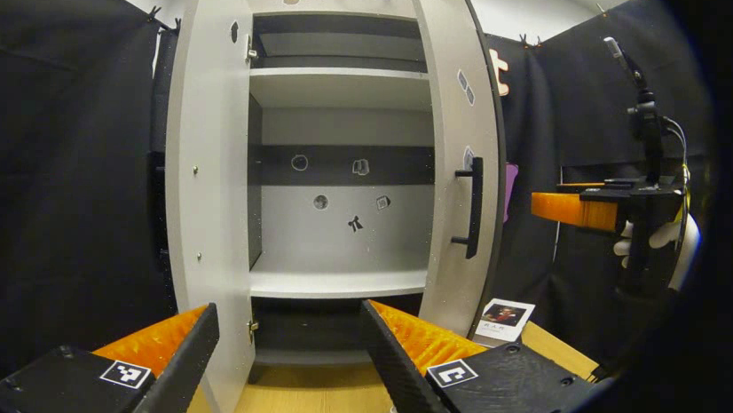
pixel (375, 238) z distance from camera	77 centimetres
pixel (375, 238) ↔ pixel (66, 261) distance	91 centimetres
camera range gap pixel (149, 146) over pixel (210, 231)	57 centimetres
